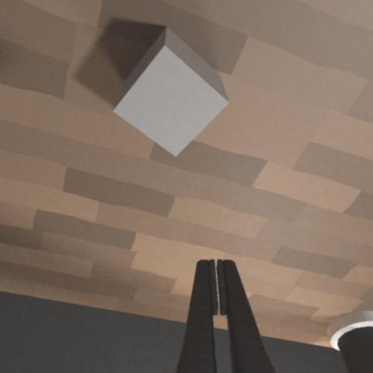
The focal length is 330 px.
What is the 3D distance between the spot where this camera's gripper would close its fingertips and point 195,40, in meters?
0.20

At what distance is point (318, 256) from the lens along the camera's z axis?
16.29 inches

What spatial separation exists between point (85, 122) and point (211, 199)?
14.9 centimetres

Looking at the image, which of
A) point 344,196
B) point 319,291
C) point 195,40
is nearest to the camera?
point 195,40

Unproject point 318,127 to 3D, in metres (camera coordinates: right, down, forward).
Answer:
(0.123, -0.055, 0.304)

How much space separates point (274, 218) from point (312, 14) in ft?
0.69

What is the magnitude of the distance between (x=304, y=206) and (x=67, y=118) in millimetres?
262

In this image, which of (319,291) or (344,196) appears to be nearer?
(344,196)

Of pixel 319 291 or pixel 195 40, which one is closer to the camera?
pixel 195 40

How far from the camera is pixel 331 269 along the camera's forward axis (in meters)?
0.43

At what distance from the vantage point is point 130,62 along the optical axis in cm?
26.4

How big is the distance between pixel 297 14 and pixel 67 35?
0.18 meters

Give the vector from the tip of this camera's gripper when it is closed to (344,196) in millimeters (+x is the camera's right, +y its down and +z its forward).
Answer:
(162, -17, 240)

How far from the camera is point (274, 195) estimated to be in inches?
13.85

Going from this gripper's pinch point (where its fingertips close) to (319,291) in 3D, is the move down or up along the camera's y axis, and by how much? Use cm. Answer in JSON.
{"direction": "down", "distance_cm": 12.1}

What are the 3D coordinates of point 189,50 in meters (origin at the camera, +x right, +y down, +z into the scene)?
(0.003, -0.105, 0.251)

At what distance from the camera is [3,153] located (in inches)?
12.29

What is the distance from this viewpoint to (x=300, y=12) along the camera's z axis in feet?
0.81

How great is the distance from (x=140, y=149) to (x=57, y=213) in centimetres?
12.6

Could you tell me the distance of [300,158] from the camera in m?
0.32

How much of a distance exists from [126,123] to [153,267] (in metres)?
0.20

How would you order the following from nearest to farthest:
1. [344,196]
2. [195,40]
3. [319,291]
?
[195,40] → [344,196] → [319,291]

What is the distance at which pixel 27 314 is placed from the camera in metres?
0.59

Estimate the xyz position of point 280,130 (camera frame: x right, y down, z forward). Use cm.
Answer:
(8.8, -5.3, 30.5)

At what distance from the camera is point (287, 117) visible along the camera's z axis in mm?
297
